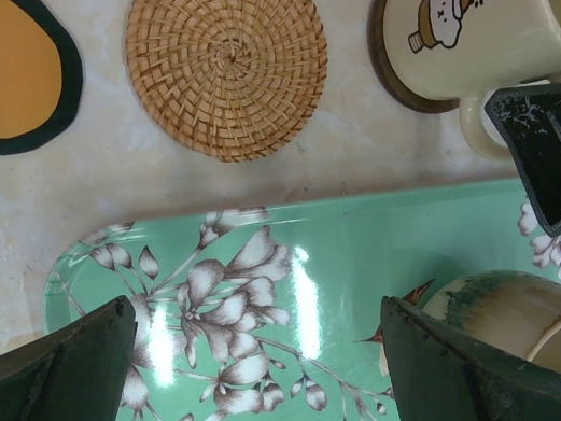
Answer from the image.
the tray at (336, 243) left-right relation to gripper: Right
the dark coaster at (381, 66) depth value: 242 mm
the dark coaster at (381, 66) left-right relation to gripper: Right
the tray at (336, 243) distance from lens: 258 mm
